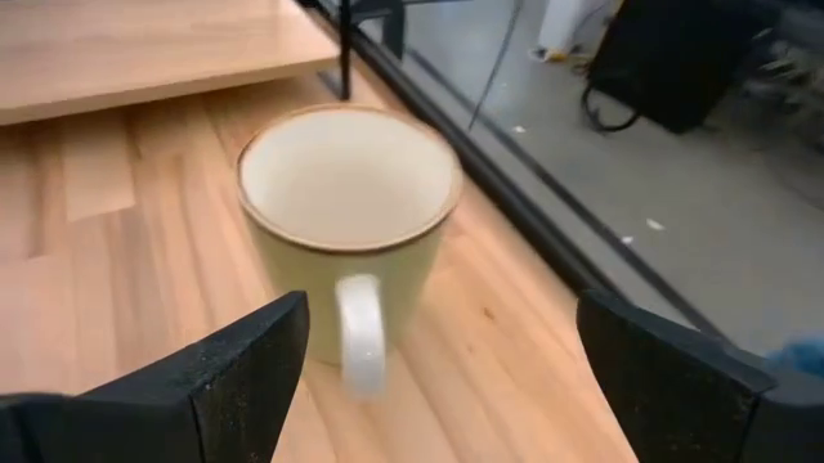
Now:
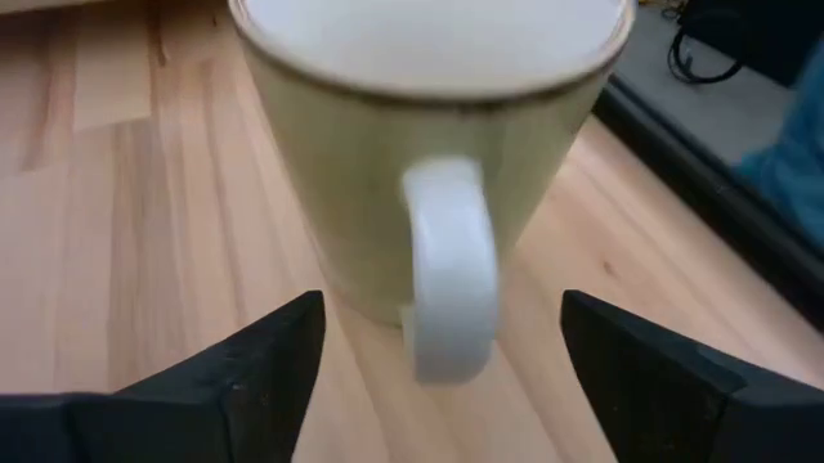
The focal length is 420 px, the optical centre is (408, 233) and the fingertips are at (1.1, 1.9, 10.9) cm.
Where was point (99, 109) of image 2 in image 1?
[89, 201]
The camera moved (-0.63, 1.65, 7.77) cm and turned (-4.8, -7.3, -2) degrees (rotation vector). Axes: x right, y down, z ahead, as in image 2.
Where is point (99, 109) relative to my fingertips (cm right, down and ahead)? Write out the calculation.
Same point in image 1: (89, 201)
Lens distortion: small
Corrected for the turn = (89, 201) rotated by (4.8, 7.3, 2) degrees = (165, 160)
Parallax in x = 165 - 99 = 66 px
Pixels from centre = 165 - 408 = -243 px
Depth = (focal length × move right - pixels from centre × move ahead) / parallax = (420 × (-0.63) - (-243) × 7.77) / 66 = (-264.6 - (-1888.11)) / 66 = 1623.51 / 66 = 24.6 cm
Right of the camera ≈ -18.4 cm
Down from the camera ≈ -7.3 cm
From the fingertips = (right, down, depth) - fingertips = (-18.4, -7.3, 24.6) - (1.1, 1.9, 10.9) = (-19.5, -9.2, 13.7) cm
Between the fingers? no
